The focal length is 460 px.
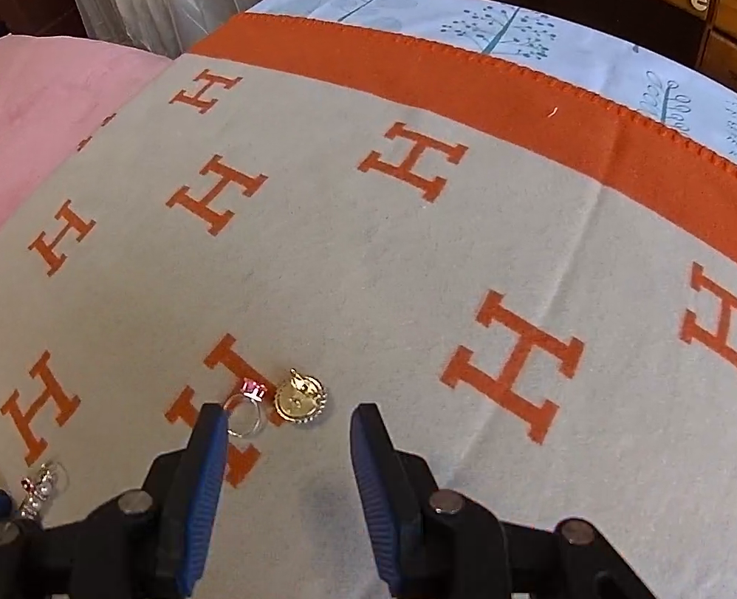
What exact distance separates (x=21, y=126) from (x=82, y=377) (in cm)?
71.7

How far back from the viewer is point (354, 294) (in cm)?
18.6

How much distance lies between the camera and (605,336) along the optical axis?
163 mm

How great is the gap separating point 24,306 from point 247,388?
0.160 m

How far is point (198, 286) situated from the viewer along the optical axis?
0.650ft

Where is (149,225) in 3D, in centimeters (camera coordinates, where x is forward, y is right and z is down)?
(22.4, -11.8, -4.1)

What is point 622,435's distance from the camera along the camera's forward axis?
0.470ft

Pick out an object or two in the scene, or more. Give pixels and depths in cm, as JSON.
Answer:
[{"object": "pink stone", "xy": [248, 411], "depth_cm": 16.6}]

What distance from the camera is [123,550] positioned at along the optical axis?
0.057 meters

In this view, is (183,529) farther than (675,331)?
No

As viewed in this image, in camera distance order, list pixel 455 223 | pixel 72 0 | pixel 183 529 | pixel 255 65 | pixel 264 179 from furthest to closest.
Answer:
1. pixel 72 0
2. pixel 255 65
3. pixel 264 179
4. pixel 455 223
5. pixel 183 529

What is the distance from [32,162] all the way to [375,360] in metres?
0.643

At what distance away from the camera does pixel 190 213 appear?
0.223 m

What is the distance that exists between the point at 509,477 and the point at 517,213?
11.4cm

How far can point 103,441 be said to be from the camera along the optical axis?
0.163 meters

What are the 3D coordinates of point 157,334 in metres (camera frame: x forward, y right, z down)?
(0.187, -0.094, 0.016)

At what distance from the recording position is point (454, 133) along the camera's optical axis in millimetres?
228

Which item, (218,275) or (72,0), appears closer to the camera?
(218,275)
